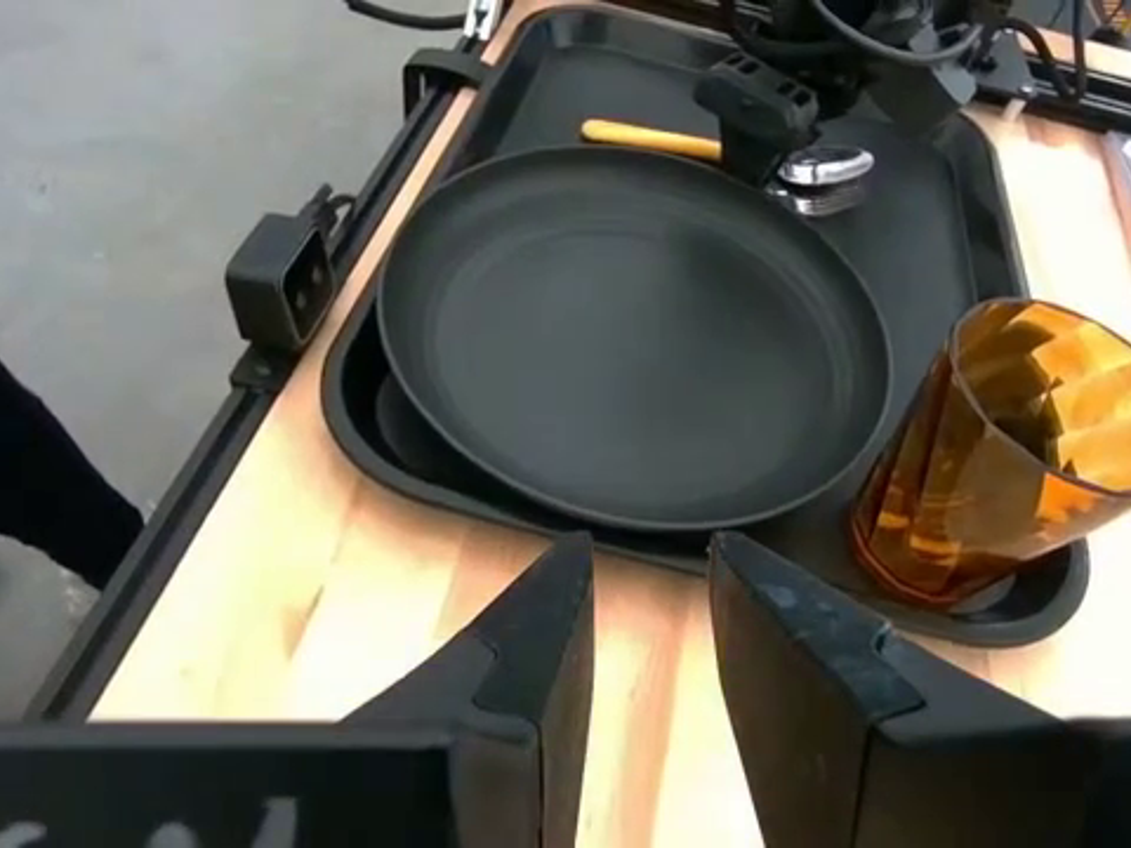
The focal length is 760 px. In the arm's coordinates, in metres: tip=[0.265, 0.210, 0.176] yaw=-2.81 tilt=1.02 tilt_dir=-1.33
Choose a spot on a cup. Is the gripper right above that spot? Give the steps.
Cup: at (1047, 432)
Going straight down, the gripper lands at: (538, 818)
Offset right in the picture: about 0.191 m
Offset up in the picture: about 0.130 m
Picture right, in the arm's axes = (cos(yaw), sin(yaw)) = (cos(-2.81), sin(-2.81)) = (-0.946, -0.326)
Picture up, in the arm's axes = (-sin(yaw), cos(yaw)) = (0.326, -0.946)
Move = offset right * picture right + offset up * picture up = 0.191 * (-0.946, -0.326) + 0.130 * (0.326, -0.946) = (-0.138, -0.185) m
Target = tip + move = (0.265, 0.210) + (-0.138, -0.185) = (0.127, 0.025) m
Distance to move = sqrt((-0.138)^2 + (-0.185)^2) = 0.231 m
Lined up (within 0.02 m)? 0.231 >= 0.02, so no
